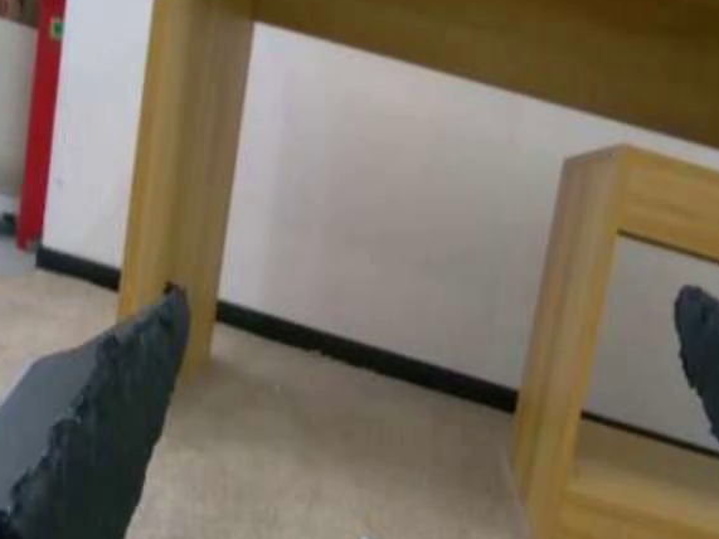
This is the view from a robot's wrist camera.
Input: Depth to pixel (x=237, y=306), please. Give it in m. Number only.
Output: 1.589
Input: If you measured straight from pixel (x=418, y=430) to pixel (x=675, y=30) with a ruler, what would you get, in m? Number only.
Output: 0.756
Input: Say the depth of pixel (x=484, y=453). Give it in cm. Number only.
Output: 120.9
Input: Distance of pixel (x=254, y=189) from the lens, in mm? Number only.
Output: 1590
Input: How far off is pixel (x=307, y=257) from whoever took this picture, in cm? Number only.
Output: 157.4
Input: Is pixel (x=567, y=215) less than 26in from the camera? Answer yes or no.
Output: no
